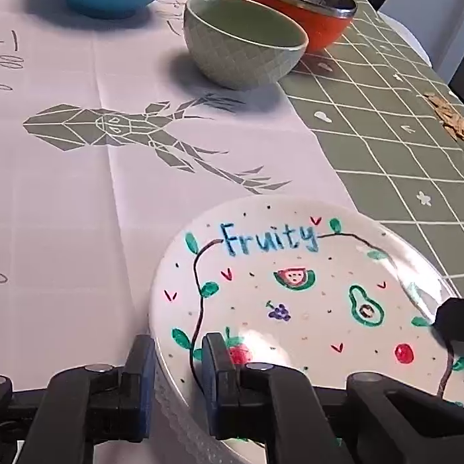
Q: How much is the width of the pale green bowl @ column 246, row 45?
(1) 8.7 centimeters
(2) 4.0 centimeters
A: (1) 8.7 centimeters
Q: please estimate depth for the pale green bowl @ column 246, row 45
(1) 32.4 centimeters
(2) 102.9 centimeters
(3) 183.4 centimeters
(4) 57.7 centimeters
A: (1) 32.4 centimeters
